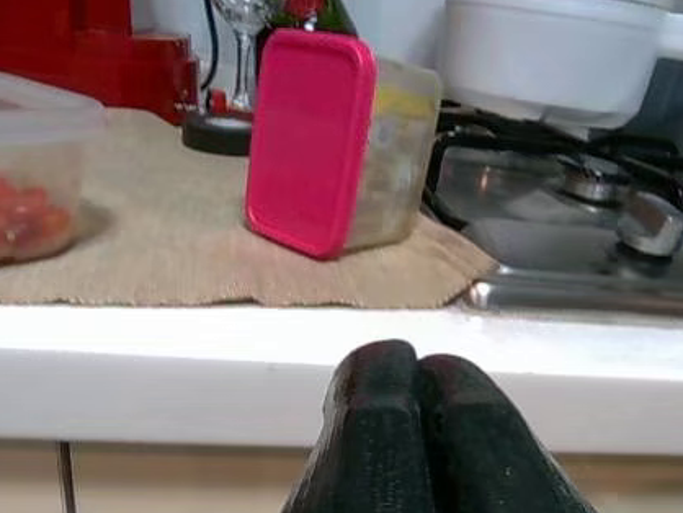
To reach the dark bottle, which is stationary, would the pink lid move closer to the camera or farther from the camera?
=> farther
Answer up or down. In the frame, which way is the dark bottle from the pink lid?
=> up
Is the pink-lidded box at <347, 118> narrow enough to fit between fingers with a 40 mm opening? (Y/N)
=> N.
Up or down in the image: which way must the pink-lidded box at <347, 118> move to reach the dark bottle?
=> up
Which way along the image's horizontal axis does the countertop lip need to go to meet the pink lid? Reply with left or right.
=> left
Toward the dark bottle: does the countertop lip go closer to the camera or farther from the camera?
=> farther
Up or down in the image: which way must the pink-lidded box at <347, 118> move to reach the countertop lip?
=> down
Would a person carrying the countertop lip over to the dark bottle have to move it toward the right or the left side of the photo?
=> left
